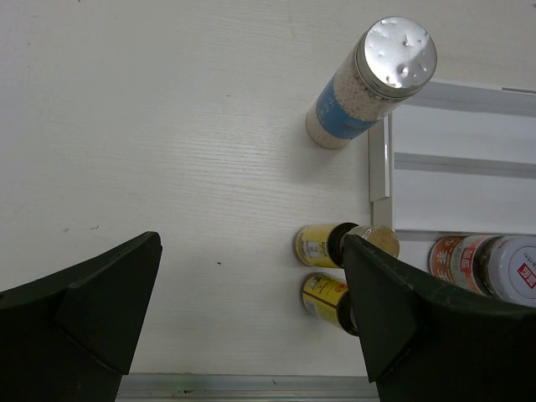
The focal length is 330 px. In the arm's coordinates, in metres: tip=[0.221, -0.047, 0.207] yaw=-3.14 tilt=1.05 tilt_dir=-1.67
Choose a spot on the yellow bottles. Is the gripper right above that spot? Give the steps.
Yellow bottles: at (323, 244)
Where the gripper would land: (224, 249)
Offset right in the image ≈ 0.075 m
Offset up in the image ≈ 0.002 m
Image right, in the arm's axes = (cos(yaw), sin(yaw)) = (cos(-3.14), sin(-3.14)) = (-1.000, -0.002)
Image up, in the arm's axes = (-sin(yaw), cos(yaw)) = (0.002, -1.000)
Move = offset right · image right + offset up · image up = 0.075 · (-1.000, -0.002) + 0.002 · (0.002, -1.000) = (-0.075, -0.002) m
Target = tip + move = (0.221, -0.047) + (-0.075, -0.002) = (0.146, -0.049) m
Length of the move = √((-0.075)² + (-0.002)²) = 0.075 m
Lined up (within 0.02 m)? 0.075 ≥ 0.02, so no
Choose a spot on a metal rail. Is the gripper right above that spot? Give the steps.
Metal rail: at (251, 386)
Where the gripper would land: (224, 249)
Offset right in the image ≈ 0.031 m
Offset up in the image ≈ -0.138 m
Image right, in the arm's axes = (cos(yaw), sin(yaw)) = (cos(-3.14), sin(-3.14)) = (-1.000, -0.002)
Image up, in the arm's axes = (-sin(yaw), cos(yaw)) = (0.002, -1.000)
Move = offset right · image right + offset up · image up = 0.031 · (-1.000, -0.002) + (-0.138) · (0.002, -1.000) = (-0.031, 0.138) m
Target = tip + move = (0.221, -0.047) + (-0.031, 0.138) = (0.190, 0.091) m
Length of the move = √((-0.031)² + 0.138²) = 0.141 m
Lined up (within 0.02 m)? 0.141 ≥ 0.02, so no
